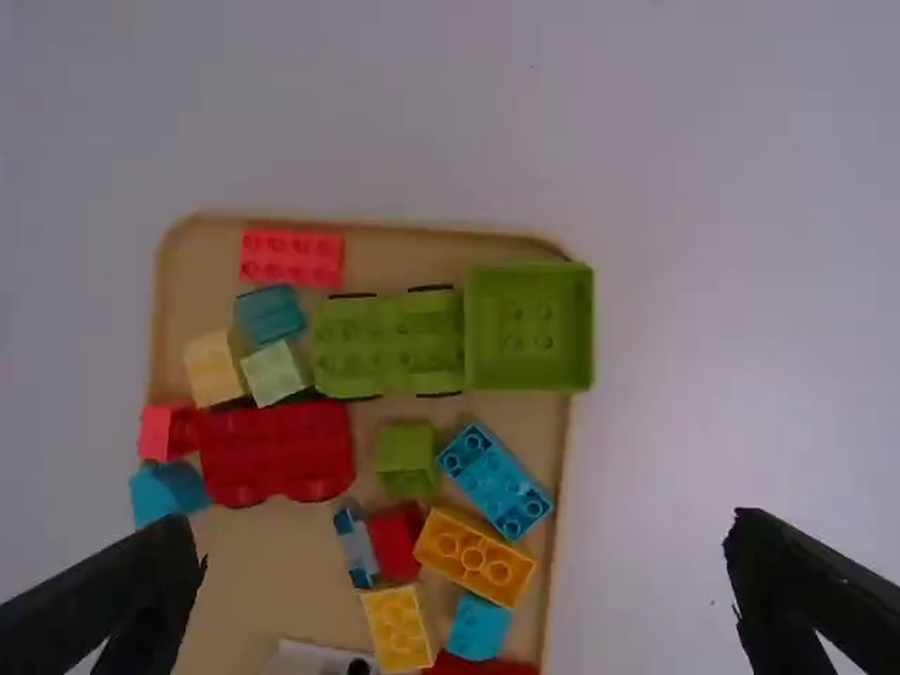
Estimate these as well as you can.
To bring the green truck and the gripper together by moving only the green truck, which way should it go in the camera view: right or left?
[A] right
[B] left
A
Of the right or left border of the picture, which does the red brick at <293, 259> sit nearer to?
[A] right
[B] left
B
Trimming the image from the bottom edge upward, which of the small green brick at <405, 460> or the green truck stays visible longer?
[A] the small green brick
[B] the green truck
B
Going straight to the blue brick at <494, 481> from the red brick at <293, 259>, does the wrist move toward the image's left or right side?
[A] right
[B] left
A
